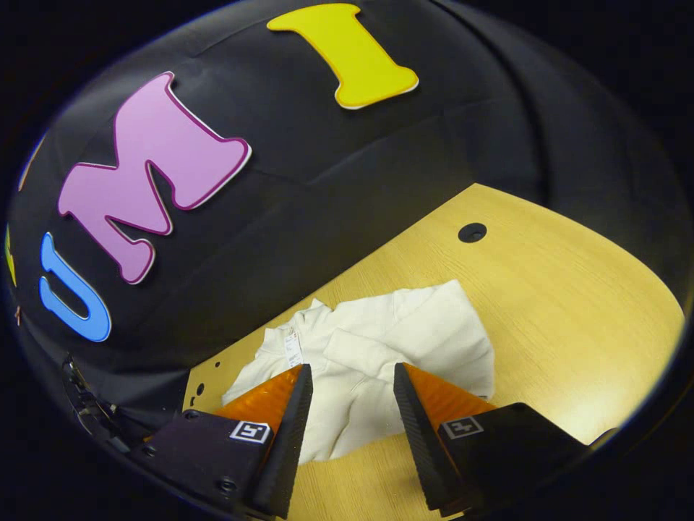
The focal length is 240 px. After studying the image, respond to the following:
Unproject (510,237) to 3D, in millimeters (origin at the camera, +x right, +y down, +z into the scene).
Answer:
(270, -45, 315)

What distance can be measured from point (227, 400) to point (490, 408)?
0.544 metres

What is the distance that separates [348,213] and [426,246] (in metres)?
0.166

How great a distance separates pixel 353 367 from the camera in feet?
1.009

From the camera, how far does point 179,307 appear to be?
406 millimetres

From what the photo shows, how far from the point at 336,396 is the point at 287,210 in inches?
13.56

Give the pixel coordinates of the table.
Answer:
[571,318]

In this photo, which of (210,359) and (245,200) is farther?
(210,359)

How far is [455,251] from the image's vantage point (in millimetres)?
375

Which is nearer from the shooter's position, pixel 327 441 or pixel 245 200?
pixel 327 441

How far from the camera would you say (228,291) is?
0.437m

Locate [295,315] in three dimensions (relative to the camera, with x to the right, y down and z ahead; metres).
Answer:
(-0.111, 0.133, 0.480)

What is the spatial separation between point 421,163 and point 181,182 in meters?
0.430

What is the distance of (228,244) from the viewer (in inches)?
14.90

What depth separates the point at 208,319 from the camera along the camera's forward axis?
45.8 centimetres

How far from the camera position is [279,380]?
0.115 meters

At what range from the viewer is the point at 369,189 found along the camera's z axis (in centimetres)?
41.0

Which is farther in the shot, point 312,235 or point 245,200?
point 312,235
